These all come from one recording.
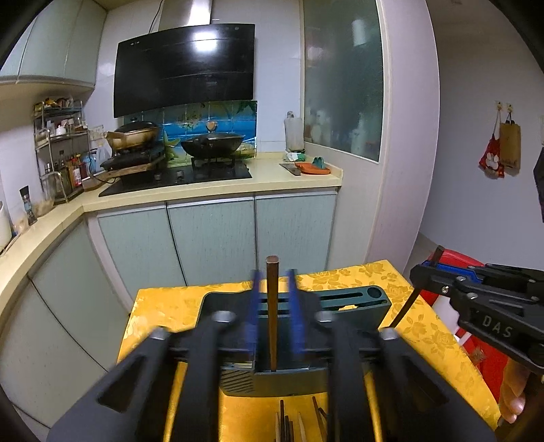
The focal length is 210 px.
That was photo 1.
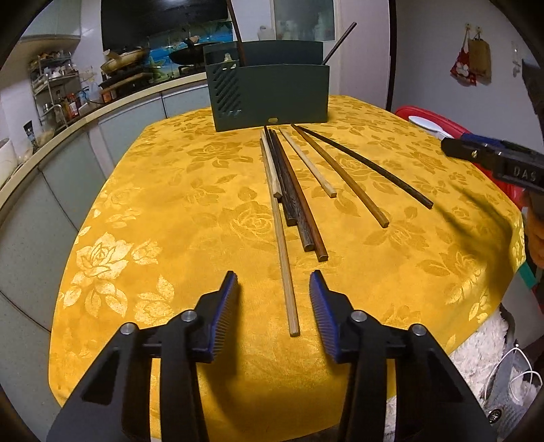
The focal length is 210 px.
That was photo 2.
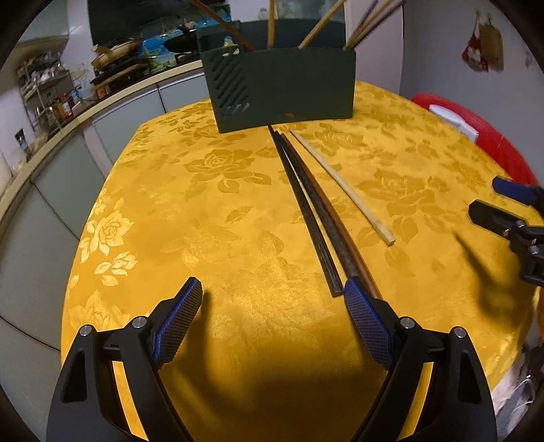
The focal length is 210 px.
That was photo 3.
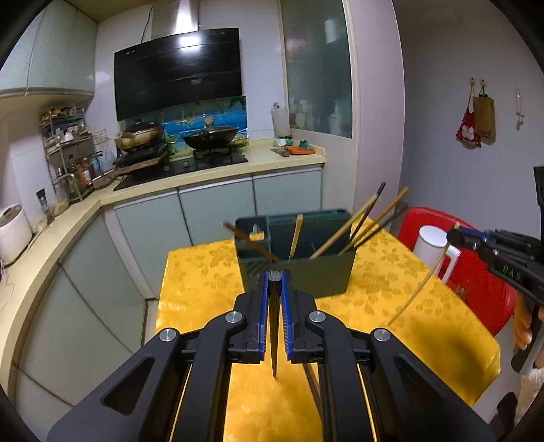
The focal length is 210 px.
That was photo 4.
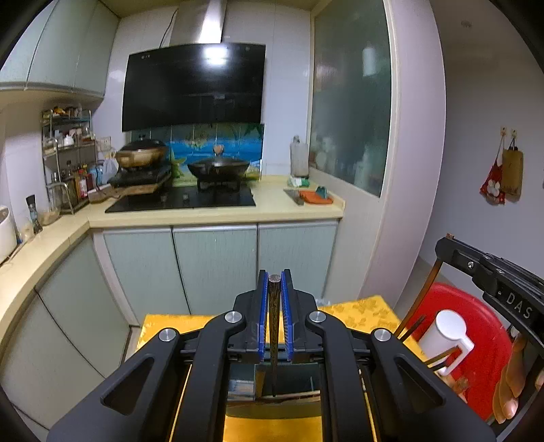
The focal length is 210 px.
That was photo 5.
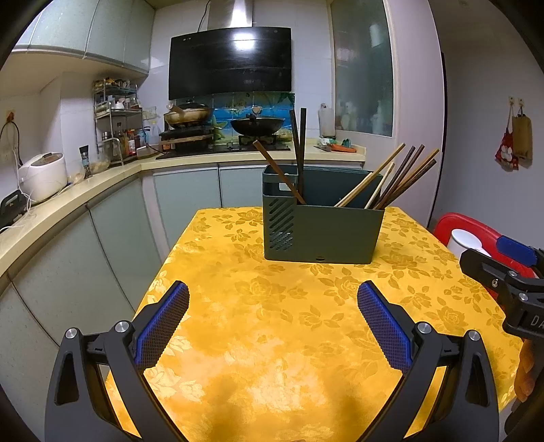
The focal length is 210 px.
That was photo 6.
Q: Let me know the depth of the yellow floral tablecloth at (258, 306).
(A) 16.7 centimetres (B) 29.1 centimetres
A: B
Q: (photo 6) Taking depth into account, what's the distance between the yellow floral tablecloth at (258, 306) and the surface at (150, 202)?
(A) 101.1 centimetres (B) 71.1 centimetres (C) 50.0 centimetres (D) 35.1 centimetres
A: A
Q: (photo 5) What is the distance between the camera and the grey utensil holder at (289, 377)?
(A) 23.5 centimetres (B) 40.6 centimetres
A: A
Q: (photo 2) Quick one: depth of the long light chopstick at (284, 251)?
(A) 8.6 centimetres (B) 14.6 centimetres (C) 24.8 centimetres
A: B
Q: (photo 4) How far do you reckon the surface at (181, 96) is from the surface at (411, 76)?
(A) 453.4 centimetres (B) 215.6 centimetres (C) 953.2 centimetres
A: B
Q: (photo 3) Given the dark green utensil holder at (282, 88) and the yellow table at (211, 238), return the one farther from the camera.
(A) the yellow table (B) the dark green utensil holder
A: B
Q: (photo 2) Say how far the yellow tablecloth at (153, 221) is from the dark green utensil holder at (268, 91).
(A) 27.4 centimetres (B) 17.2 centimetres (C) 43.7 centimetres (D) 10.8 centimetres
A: A
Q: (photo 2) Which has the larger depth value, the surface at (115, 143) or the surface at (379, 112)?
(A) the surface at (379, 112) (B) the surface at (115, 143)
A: B
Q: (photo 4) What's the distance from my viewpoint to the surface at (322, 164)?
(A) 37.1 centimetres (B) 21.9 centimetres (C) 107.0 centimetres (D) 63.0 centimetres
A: C
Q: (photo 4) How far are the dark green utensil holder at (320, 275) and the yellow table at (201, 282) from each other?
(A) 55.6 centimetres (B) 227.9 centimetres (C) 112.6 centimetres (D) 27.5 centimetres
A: D
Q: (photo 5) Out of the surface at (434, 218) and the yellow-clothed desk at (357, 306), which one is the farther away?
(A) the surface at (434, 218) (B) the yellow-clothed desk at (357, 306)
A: A
